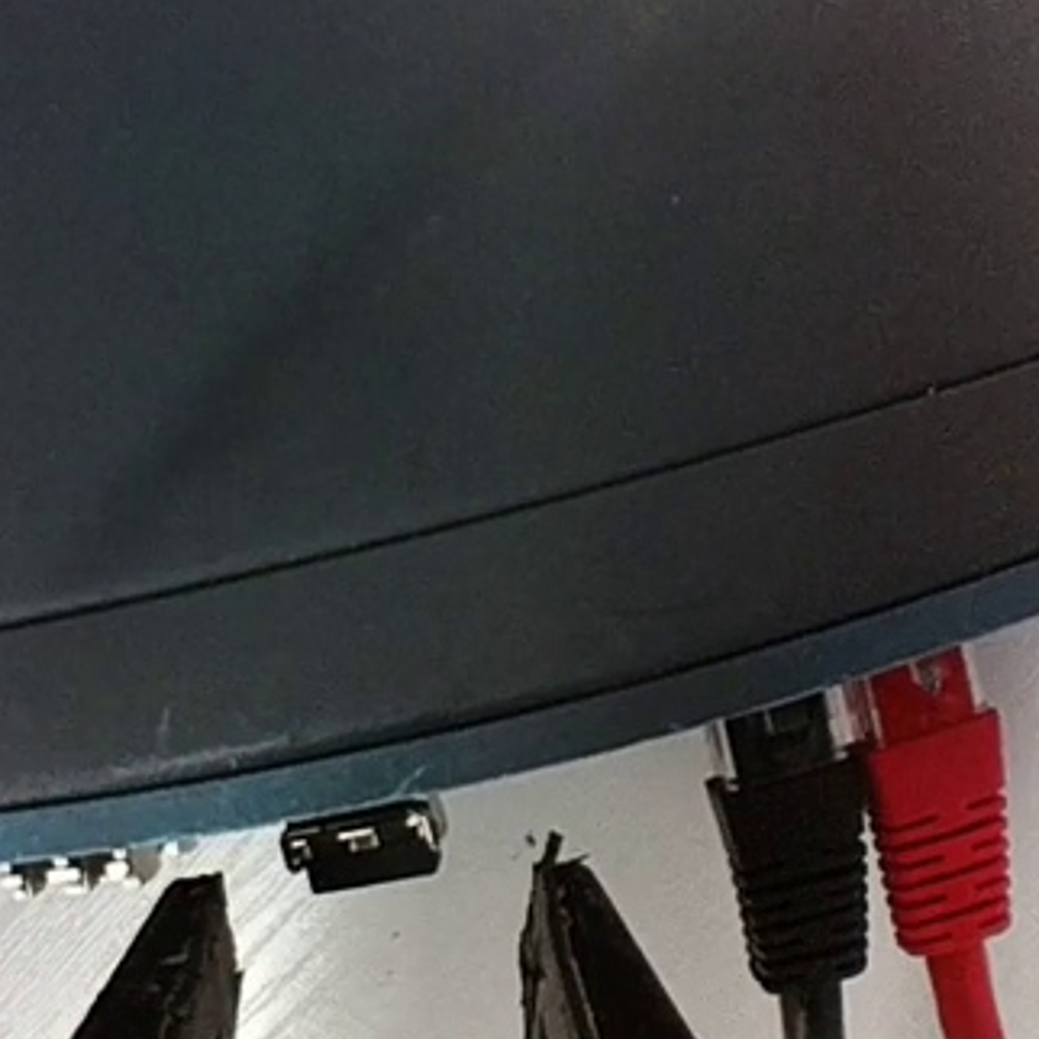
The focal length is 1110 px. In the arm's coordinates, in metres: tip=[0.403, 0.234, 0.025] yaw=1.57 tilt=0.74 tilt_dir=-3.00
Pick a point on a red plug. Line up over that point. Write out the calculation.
Red plug: at (947, 785)
Spot straight below the gripper: (408, 867)
Error right in the picture ≈ 0.053 m
Error up in the picture ≈ 0.010 m
Picture right, in the arm's axes = (cos(yaw), sin(yaw)) = (cos(1.57), sin(1.57)) = (0.001, 1.000)
Picture up, in the arm's axes = (-sin(yaw), cos(yaw)) = (-1.000, 0.001)
Move = error right · picture right + error up · picture up = 0.053 · (0.001, 1.000) + 0.010 · (-1.000, 0.001) = (-0.010, 0.053) m
Target = tip + move = (0.403, 0.234) + (-0.010, 0.053) = (0.393, 0.287) m
Distance to move = √((-0.010)² + 0.053²) = 0.054 m
Already lined up (within 0.02 m)? 0.054 ≥ 0.02, so no
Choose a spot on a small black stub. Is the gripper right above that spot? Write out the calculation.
Small black stub: at (363, 843)
Spot straight below the gripper: (408, 867)
Error right in the picture ≈ 0.000 m
Error up in the picture ≈ 0.009 m
Picture right, in the arm's axes = (cos(yaw), sin(yaw)) = (cos(1.57), sin(1.57)) = (0.001, 1.000)
Picture up, in the arm's axes = (-sin(yaw), cos(yaw)) = (-1.000, 0.001)
Move = error right · picture right + error up · picture up = 0.000 · (0.001, 1.000) + 0.009 · (-1.000, 0.001) = (-0.009, 0.000) m
Target = tip + move = (0.403, 0.234) + (-0.009, 0.000) = (0.394, 0.234) m
Distance to move = √((-0.009)² + 0.000²) = 0.009 m
Lined up (within 0.02 m)? 0.009 < 0.02, so yes
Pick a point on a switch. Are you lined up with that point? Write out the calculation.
Switch: at (343, 166)
Spot straight below the gripper: (408, 867)
Error right in the picture ≈ 0.001 m
Error up in the picture ≈ 0.067 m
Picture right, in the arm's axes = (cos(yaw), sin(yaw)) = (cos(1.57), sin(1.57)) = (0.001, 1.000)
Picture up, in the arm's axes = (-sin(yaw), cos(yaw)) = (-1.000, 0.001)
Move = error right · picture right + error up · picture up = 0.001 · (0.001, 1.000) + 0.067 · (-1.000, 0.001) = (-0.067, 0.001) m
Target = tip + move = (0.403, 0.234) + (-0.067, 0.001) = (0.336, 0.235) m
Distance to move = √((-0.067)² + 0.001²) = 0.067 m
Lined up (within 0.02 m)? 0.067 ≥ 0.02, so no
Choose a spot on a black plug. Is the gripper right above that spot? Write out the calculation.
Black plug: at (792, 827)
Spot straight below the gripper: (408, 867)
Error right in the picture ≈ 0.038 m
Error up in the picture ≈ 0.007 m
Picture right, in the arm's axes = (cos(yaw), sin(yaw)) = (cos(1.57), sin(1.57)) = (0.001, 1.000)
Picture up, in the arm's axes = (-sin(yaw), cos(yaw)) = (-1.000, 0.001)
Move = error right · picture right + error up · picture up = 0.038 · (0.001, 1.000) + 0.007 · (-1.000, 0.001) = (-0.007, 0.038) m
Target = tip + move = (0.403, 0.234) + (-0.007, 0.038) = (0.396, 0.272) m
Distance to move = √((-0.007)² + 0.038²) = 0.039 m
Lined up (within 0.02 m)? 0.039 ≥ 0.02, so no
